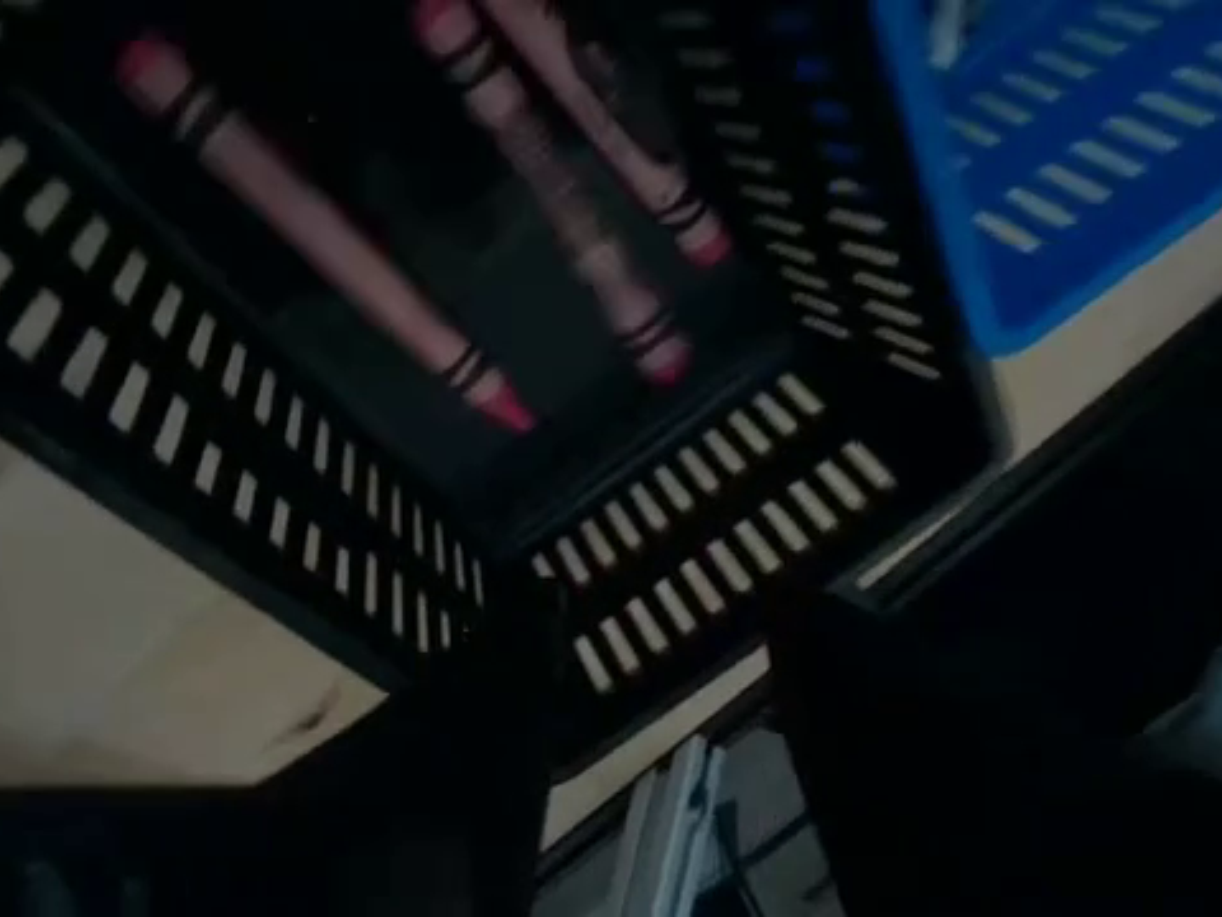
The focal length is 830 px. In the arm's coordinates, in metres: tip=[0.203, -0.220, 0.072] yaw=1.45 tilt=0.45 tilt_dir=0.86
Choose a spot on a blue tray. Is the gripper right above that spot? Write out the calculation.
Blue tray: at (1116, 110)
Spot straight below the gripper: (510, 370)
Offset right in the image ≈ 0.107 m
Offset up in the image ≈ 0.047 m
Image right, in the arm's axes = (cos(yaw), sin(yaw)) = (cos(1.45), sin(1.45)) = (0.121, 0.993)
Image up, in the arm's axes = (-sin(yaw), cos(yaw)) = (-0.993, 0.121)
Move = offset right * image right + offset up * image up = 0.107 * (0.121, 0.993) + 0.047 * (-0.993, 0.121) = (-0.034, 0.112) m
Goal = tip + move = (0.203, -0.220) + (-0.034, 0.112) = (0.169, -0.108) m
Length of the move = sqrt((-0.034)^2 + 0.112^2) = 0.117 m
Lined up (within 0.02 m)? 0.117 >= 0.02, so no
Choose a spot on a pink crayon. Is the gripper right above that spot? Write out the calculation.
Pink crayon: at (166, 90)
Spot straight below the gripper: (510, 370)
Offset right in the image ≈ -0.049 m
Offset up in the image ≈ 0.056 m
Image right, in the arm's axes = (cos(yaw), sin(yaw)) = (cos(1.45), sin(1.45)) = (0.121, 0.993)
Image up, in the arm's axes = (-sin(yaw), cos(yaw)) = (-0.993, 0.121)
Move = offset right * image right + offset up * image up = -0.049 * (0.121, 0.993) + 0.056 * (-0.993, 0.121) = (-0.062, -0.042) m
Goal = tip + move = (0.203, -0.220) + (-0.062, -0.042) = (0.141, -0.262) m
Length of the move = sqrt((-0.062)^2 + (-0.042)^2) = 0.075 m
Lined up (within 0.02 m)? 0.075 >= 0.02, so no
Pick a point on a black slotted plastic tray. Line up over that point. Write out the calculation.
Black slotted plastic tray: at (737, 500)
Spot straight below the gripper: (510, 370)
Offset right in the image ≈ 0.040 m
Offset up in the image ≈ -0.026 m
Image right, in the arm's axes = (cos(yaw), sin(yaw)) = (cos(1.45), sin(1.45)) = (0.121, 0.993)
Image up, in the arm's axes = (-sin(yaw), cos(yaw)) = (-0.993, 0.121)
Move = offset right * image right + offset up * image up = 0.040 * (0.121, 0.993) + (-0.026) * (-0.993, 0.121) = (0.031, 0.037) m
Goal = tip + move = (0.203, -0.220) + (0.031, 0.037) = (0.234, -0.183) m
Length of the move = sqrt(0.031^2 + 0.037^2) = 0.048 m
Lined up before moving (within 0.02 m)? 0.048 >= 0.02, so no
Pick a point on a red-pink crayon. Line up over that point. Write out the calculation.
Red-pink crayon: at (675, 199)
Spot straight below the gripper: (510, 370)
Offset right in the image ≈ 0.034 m
Offset up in the image ≈ 0.031 m
Image right, in the arm's axes = (cos(yaw), sin(yaw)) = (cos(1.45), sin(1.45)) = (0.121, 0.993)
Image up, in the arm's axes = (-sin(yaw), cos(yaw)) = (-0.993, 0.121)
Move = offset right * image right + offset up * image up = 0.034 * (0.121, 0.993) + 0.031 * (-0.993, 0.121) = (-0.027, 0.038) m
Goal = tip + move = (0.203, -0.220) + (-0.027, 0.038) = (0.176, -0.182) m
Length of the move = sqrt((-0.027)^2 + 0.038^2) = 0.047 m
Lined up before moving (within 0.02 m)? 0.047 >= 0.02, so no
